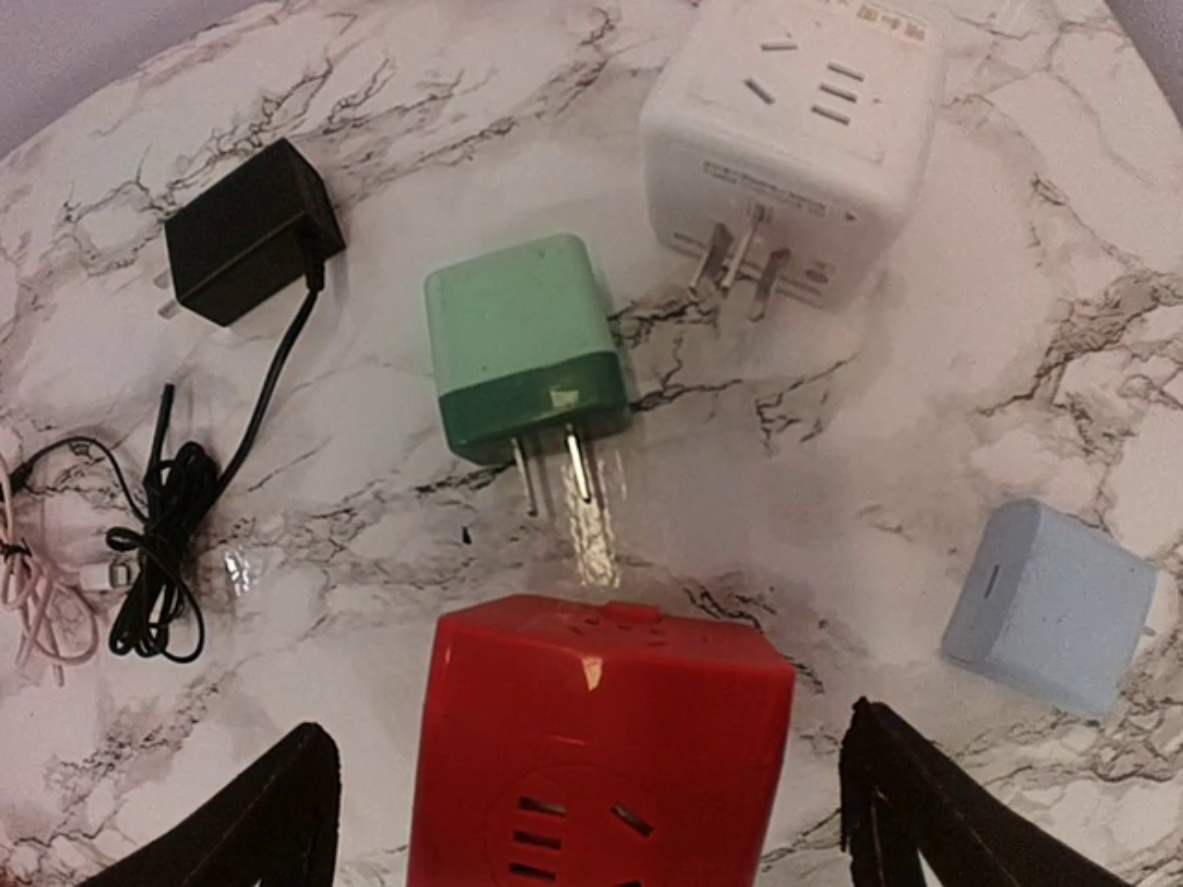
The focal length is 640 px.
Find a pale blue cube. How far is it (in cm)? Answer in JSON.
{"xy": [1056, 599], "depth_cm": 11.0}
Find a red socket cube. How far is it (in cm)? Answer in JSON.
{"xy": [592, 760], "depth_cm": 8.9}
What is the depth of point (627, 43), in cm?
17.9
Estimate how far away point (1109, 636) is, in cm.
10.6
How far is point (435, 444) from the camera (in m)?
0.17
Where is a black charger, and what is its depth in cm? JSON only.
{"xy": [250, 230], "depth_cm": 15.7}
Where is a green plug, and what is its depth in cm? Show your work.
Pixel: (527, 352)
Edge pixels: (439, 399), (617, 351)
Size in the image = sqrt((617 - 439)^2 + (399 - 351)^2) = 184 px
Real size: about 4.0 cm
Depth = focal length * real size / size in the image = 640 * 4.0 / 184 = 13.9 cm
